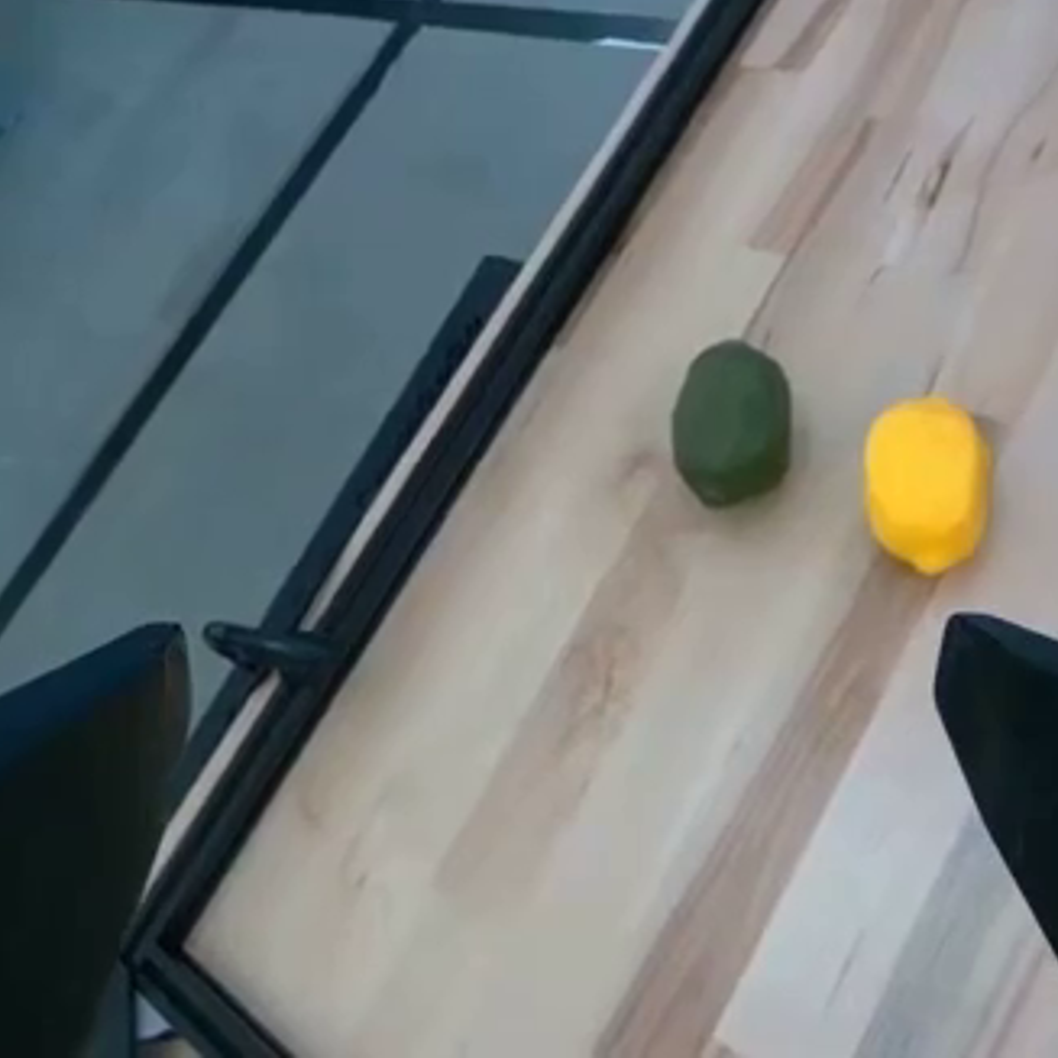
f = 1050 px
The length of the yellow toy lemon is what, in meters? Reply in plain English.
Answer:
Judging from the image, the yellow toy lemon is about 0.069 m long.
